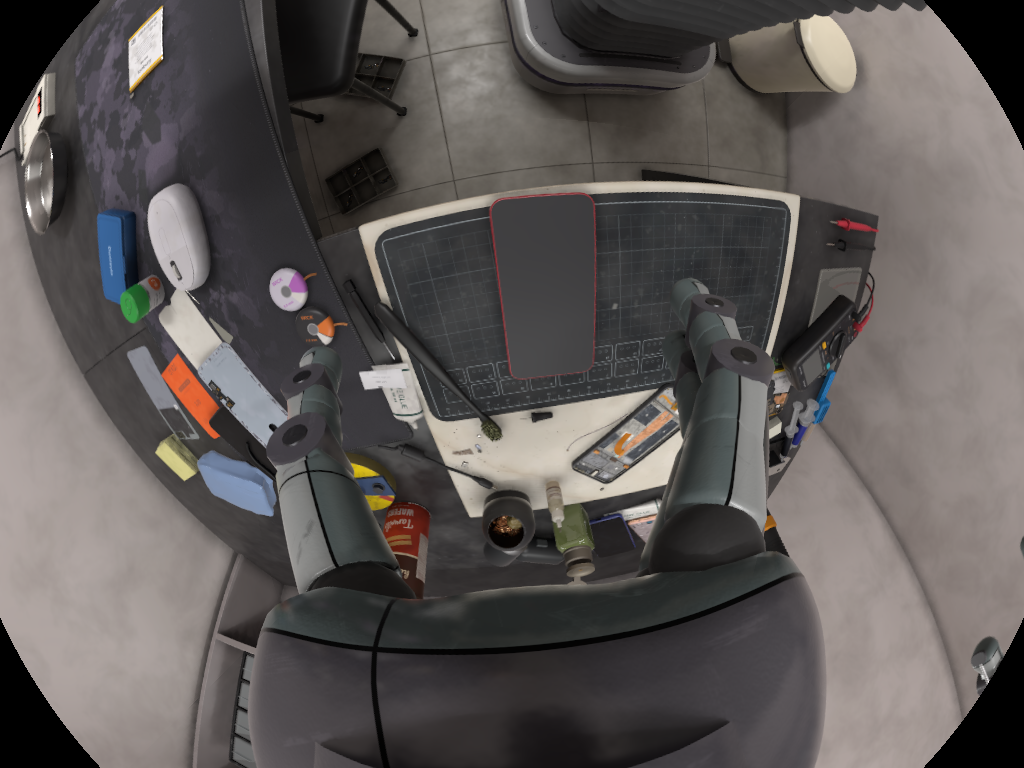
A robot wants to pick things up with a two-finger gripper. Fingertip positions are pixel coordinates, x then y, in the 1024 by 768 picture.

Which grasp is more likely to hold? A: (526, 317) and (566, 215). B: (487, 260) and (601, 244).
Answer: B

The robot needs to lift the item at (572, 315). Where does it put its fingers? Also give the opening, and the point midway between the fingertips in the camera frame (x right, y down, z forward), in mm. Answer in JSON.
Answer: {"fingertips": [[490, 296], [601, 286]], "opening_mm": 90, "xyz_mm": [28, -74, 263]}

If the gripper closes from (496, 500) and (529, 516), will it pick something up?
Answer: No

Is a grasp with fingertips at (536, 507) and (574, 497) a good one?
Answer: Yes

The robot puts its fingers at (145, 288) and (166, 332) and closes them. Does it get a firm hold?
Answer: No

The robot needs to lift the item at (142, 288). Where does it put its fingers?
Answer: [[138, 271], [156, 317]]

